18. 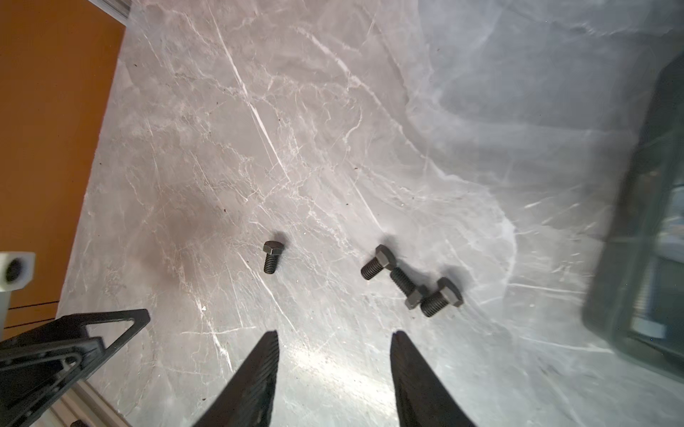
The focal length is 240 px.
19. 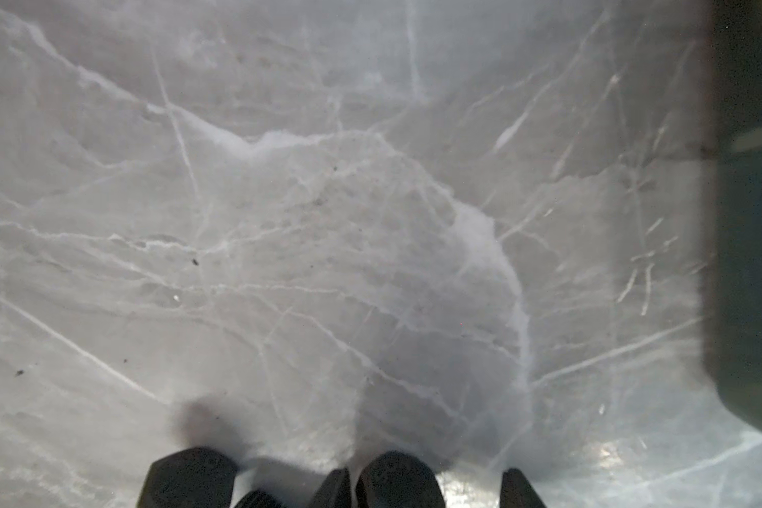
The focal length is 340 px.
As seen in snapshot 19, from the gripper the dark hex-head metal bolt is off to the left.
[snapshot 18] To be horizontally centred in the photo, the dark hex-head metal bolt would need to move left.
